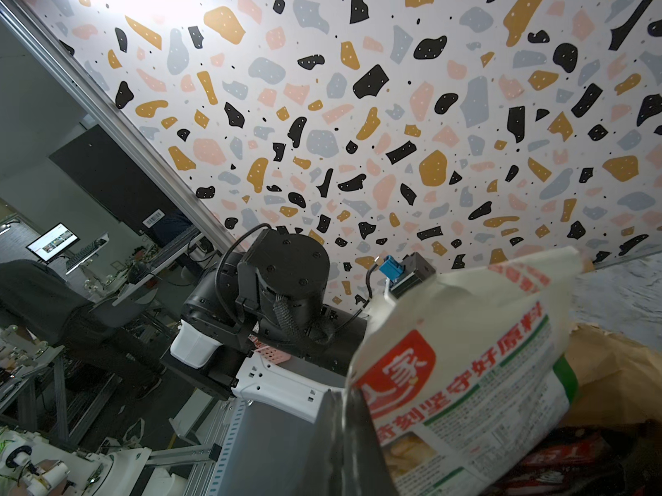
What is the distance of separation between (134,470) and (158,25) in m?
0.986

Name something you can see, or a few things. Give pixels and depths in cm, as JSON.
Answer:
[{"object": "bag", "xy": [640, 386], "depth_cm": 21.4}]

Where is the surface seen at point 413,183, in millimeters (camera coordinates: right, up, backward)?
(166, 121, -548)

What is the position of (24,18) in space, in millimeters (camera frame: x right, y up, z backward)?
(-477, 334, -456)

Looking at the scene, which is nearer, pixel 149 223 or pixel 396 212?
pixel 396 212

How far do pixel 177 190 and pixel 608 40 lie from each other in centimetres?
77.5

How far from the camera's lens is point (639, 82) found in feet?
1.301

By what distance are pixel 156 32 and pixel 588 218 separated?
84.5 cm

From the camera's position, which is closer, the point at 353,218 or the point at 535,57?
the point at 535,57

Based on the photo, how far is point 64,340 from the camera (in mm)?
2132

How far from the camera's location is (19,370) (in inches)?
93.32

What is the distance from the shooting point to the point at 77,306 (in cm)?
218.2

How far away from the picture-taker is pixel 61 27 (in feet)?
1.546

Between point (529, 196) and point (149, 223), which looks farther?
point (149, 223)

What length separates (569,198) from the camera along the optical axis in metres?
0.513

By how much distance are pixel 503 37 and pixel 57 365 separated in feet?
10.733

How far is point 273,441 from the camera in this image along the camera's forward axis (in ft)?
2.148

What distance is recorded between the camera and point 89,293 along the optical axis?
2692 mm
